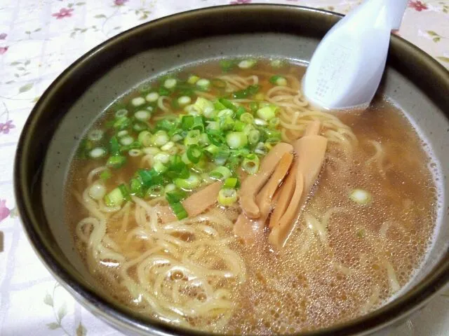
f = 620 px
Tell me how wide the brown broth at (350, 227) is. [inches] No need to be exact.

About 6in, judging by the image.

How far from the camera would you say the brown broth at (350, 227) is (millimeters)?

It's roughly 275mm from the lens.

